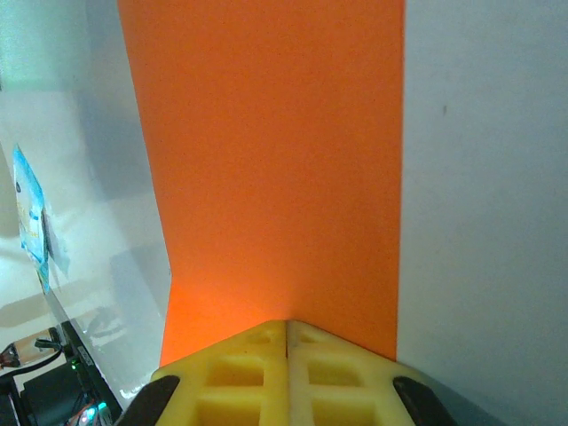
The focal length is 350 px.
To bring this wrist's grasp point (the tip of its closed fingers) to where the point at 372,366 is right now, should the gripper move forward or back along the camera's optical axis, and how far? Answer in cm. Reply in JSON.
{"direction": "back", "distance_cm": 2.6}

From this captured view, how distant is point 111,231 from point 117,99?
3.41 inches

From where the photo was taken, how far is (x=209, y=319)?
0.12m

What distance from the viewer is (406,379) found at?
6.3 cm

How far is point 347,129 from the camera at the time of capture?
0.06 metres

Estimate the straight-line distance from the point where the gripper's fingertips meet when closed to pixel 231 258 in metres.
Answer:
0.03

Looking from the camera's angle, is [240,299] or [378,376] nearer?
[378,376]

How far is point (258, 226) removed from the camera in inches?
3.64

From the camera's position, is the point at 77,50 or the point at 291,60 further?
the point at 77,50

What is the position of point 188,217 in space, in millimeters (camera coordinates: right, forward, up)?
(-33, 121, -2)

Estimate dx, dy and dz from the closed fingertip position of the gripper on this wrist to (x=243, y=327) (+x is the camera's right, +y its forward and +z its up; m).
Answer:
(-0.013, 0.015, -0.002)

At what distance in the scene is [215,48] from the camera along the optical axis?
8.6 centimetres

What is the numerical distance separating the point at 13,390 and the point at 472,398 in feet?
1.63

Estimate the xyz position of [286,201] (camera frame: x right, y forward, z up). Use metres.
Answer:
(0.001, 0.082, 0.003)

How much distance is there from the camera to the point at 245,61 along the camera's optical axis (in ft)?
0.26

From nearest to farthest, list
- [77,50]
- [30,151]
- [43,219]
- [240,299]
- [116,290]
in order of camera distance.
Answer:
[240,299], [77,50], [116,290], [30,151], [43,219]

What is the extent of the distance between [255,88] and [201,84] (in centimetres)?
2.3

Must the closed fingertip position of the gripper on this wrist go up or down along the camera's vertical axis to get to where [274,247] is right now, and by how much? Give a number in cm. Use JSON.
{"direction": "up", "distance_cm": 2.5}

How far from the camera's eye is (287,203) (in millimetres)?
82

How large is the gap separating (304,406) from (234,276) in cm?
5.5

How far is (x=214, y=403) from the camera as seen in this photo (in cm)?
5.9

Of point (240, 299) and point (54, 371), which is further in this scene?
point (54, 371)

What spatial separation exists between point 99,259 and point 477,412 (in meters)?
0.24

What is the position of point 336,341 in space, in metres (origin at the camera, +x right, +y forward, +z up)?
(0.012, 0.078, -0.029)

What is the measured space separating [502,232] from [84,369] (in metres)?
0.50

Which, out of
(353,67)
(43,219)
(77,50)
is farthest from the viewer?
(43,219)

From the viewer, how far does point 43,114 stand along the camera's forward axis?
0.834ft
